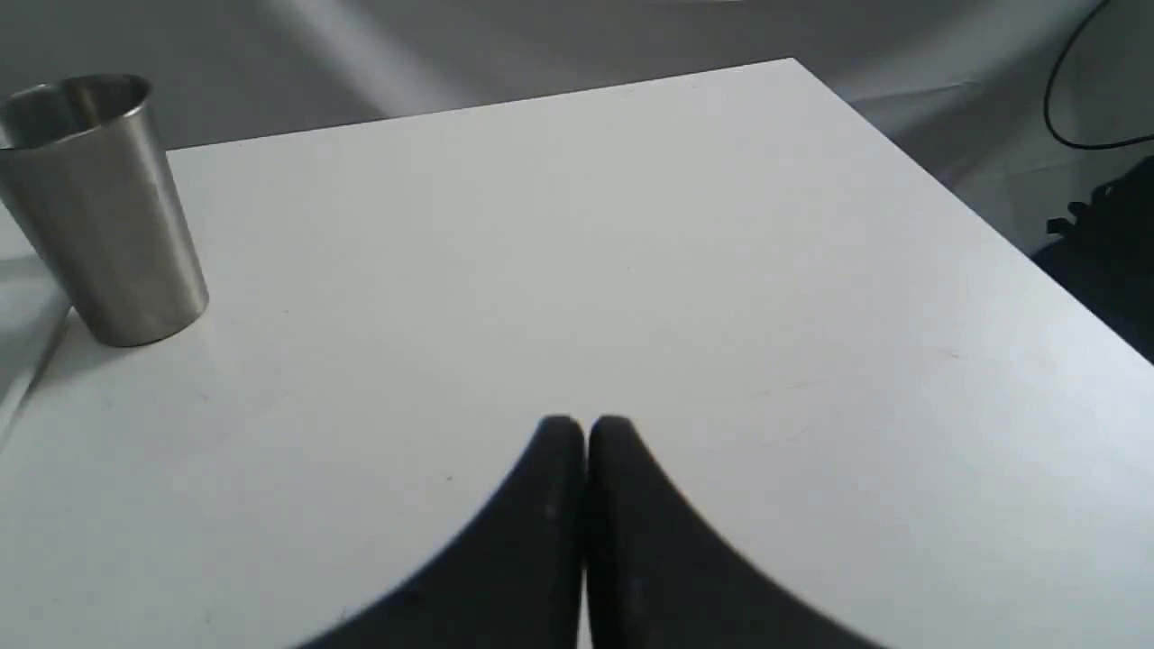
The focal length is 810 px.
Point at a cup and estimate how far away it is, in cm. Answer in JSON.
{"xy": [105, 213], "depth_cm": 39.0}
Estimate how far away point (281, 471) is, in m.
0.353
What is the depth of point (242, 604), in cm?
29.9
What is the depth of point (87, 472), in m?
0.357
